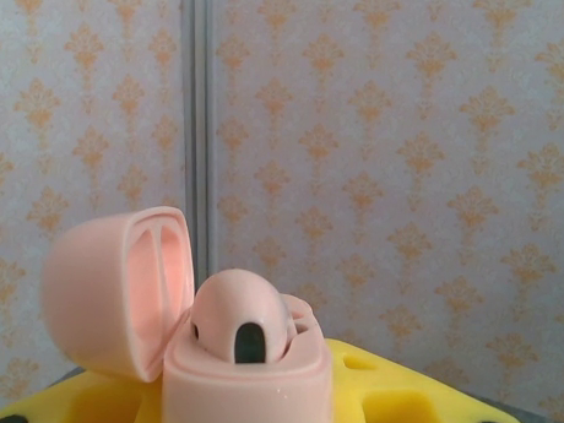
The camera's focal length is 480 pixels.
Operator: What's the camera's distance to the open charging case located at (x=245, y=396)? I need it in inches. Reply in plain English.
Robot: Estimated at 2.0 inches.
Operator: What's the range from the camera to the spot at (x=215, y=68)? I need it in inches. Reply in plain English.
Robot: It's about 28.7 inches away.
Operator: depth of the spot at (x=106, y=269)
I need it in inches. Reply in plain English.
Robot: Depth: 2.2 inches.
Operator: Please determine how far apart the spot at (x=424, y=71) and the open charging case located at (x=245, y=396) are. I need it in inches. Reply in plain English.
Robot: Around 24.2 inches, point to point.
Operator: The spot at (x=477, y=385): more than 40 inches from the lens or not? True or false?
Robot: false
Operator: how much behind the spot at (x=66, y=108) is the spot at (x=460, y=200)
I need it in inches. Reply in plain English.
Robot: About 3.5 inches.
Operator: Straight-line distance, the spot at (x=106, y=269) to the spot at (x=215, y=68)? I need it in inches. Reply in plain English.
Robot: ~28.1 inches
